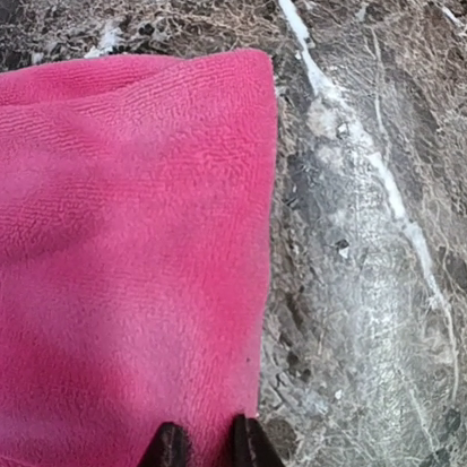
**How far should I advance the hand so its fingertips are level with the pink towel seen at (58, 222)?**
roughly 4.2 centimetres

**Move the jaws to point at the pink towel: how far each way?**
left by 4.6 centimetres / up by 4.3 centimetres

